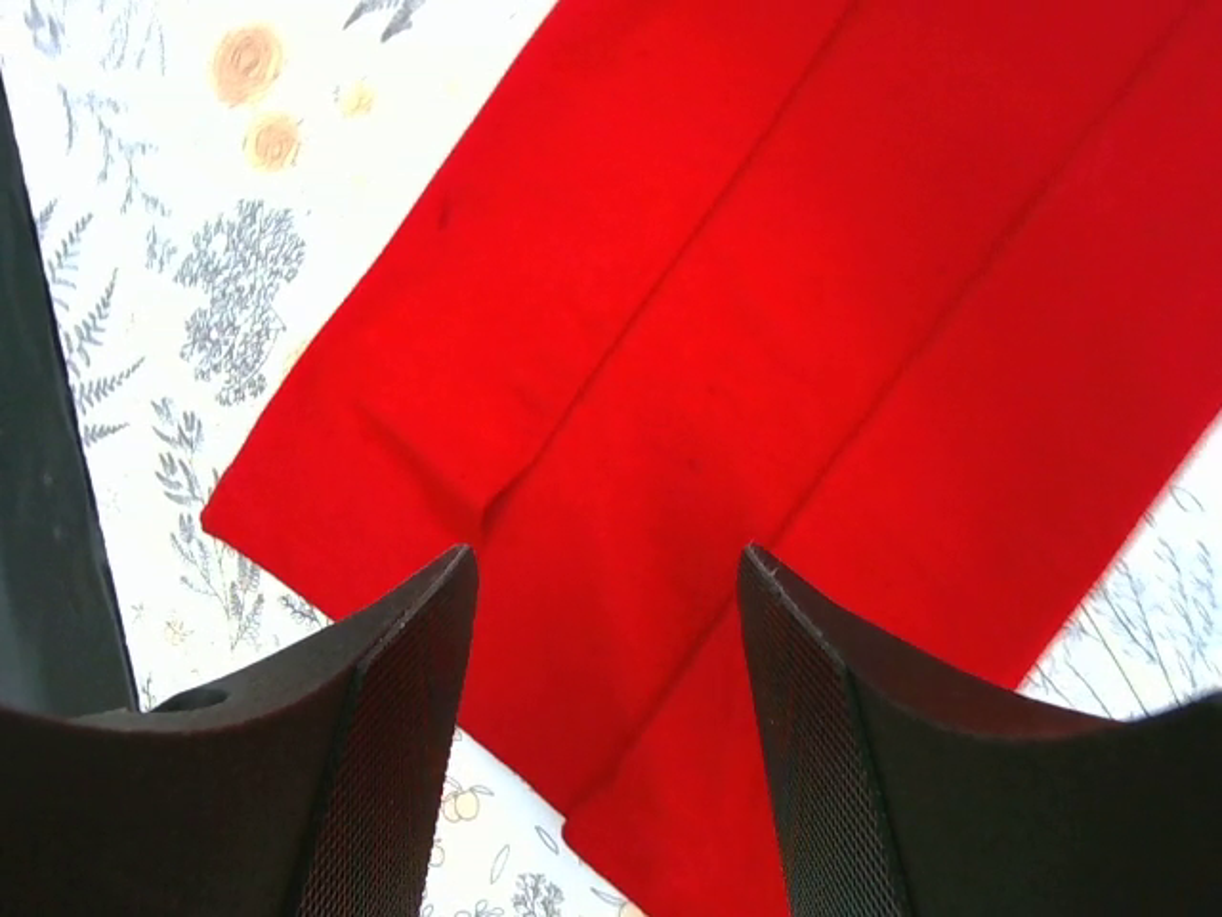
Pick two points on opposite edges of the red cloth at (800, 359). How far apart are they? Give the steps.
Physical size ≈ 26.1 cm
Endpoints: (476, 123), (1094, 574)
Apparent size = √((1094 - 476)² + (574 - 123)²) = 765 px
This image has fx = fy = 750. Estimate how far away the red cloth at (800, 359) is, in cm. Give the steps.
Distance = focal length × physical size / apparent size = 750 × 26.1 / 765 = 25.6 cm
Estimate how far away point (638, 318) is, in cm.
26.1
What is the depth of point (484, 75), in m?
0.288
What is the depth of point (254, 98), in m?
0.308
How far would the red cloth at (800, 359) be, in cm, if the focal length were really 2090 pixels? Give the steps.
Distance = focal length × physical size / apparent size = 2090 × 26.1 / 765 = 71.3 cm
